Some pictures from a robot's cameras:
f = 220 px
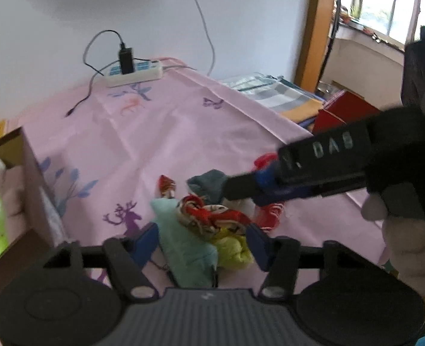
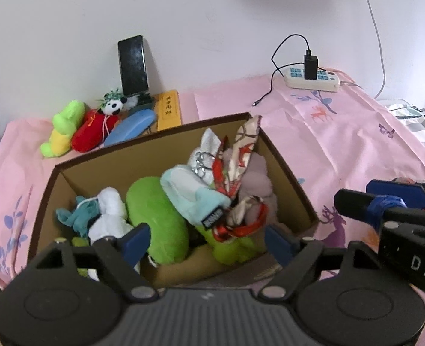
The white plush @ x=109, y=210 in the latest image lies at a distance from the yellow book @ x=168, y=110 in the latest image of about 35.8 cm.
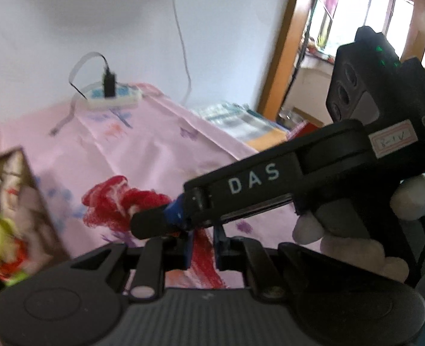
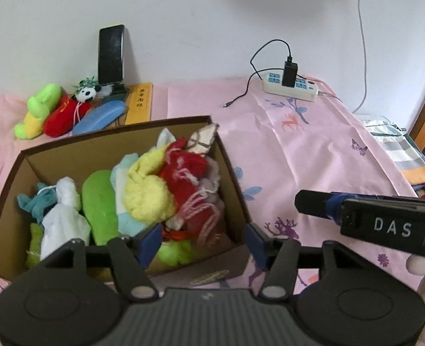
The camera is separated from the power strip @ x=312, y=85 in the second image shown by 56.4 cm.
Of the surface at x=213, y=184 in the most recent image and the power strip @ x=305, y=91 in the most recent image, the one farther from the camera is the power strip @ x=305, y=91 in the most recent image.
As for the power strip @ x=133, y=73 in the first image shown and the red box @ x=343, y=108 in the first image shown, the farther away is the red box.
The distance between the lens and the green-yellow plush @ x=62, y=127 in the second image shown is 45.6 cm.
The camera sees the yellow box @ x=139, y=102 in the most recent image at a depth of 53.5 cm.
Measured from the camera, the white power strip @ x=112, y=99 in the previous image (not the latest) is 56.6 cm away.
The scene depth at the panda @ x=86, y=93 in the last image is 48.9 cm.
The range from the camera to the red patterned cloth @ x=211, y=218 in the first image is 18.5 cm.
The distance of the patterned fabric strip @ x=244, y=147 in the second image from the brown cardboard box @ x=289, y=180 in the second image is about 7.8 cm.
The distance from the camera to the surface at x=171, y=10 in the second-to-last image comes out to 63.8 cm.
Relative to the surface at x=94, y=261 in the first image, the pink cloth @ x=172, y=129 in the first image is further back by 31.2 cm.
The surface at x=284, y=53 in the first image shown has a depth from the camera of 113.4 cm.
